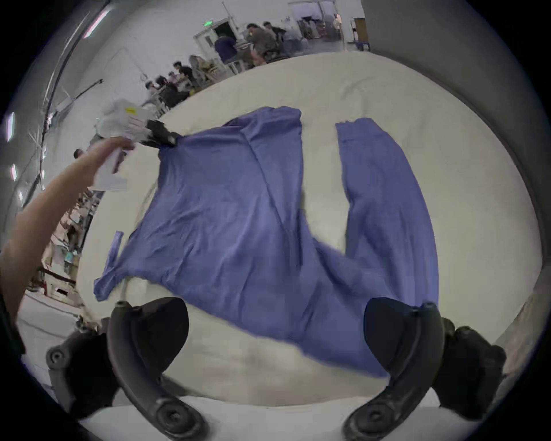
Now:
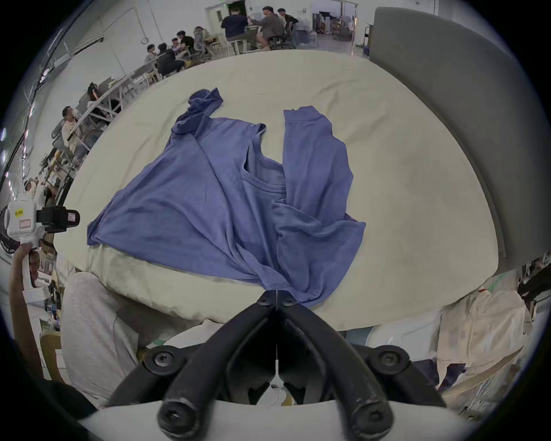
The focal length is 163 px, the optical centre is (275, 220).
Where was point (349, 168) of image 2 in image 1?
[418, 199]
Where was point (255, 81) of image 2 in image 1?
[263, 95]
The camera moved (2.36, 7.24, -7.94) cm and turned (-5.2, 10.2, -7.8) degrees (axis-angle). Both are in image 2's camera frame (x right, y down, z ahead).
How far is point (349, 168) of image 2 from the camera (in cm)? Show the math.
In image 1: (418, 199)
Lens distortion: too large to triangulate
Depth by eye ≈ 26.1 cm
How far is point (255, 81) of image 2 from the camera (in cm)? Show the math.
In image 1: (263, 95)
Lens distortion: too large to triangulate
Depth by eye ≈ 44.1 cm
